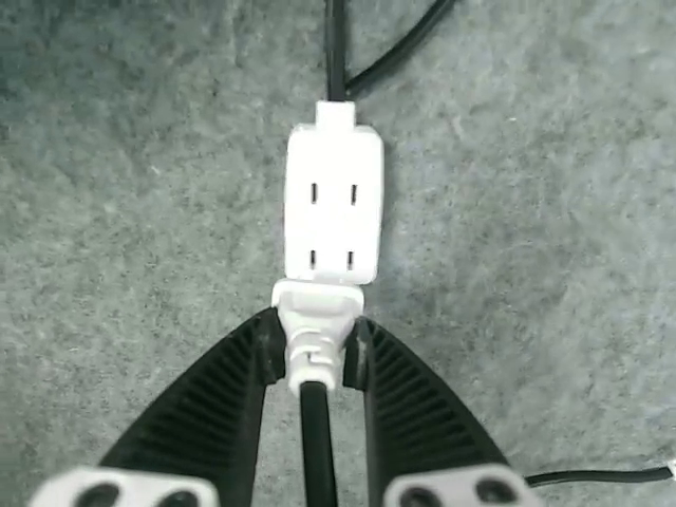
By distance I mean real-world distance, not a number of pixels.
As the crow flies, the spot at <608, 221> to the spot at <453, 357> is 8cm.
As the crow flies, the spot at <474, 369> to the spot at <351, 48> is 13cm.
As the crow flies, the spot at <548, 490> to the spot at <222, 479> is 20cm.
